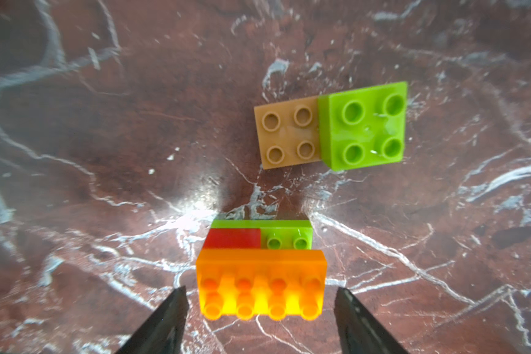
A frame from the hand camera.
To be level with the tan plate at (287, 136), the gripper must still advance 1.8 inches.
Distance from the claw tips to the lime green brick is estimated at 3.4 inches.
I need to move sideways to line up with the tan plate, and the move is 0.5 inches right.
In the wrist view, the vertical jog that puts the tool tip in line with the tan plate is 2.3 inches up.
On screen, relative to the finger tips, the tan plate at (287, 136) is higher.
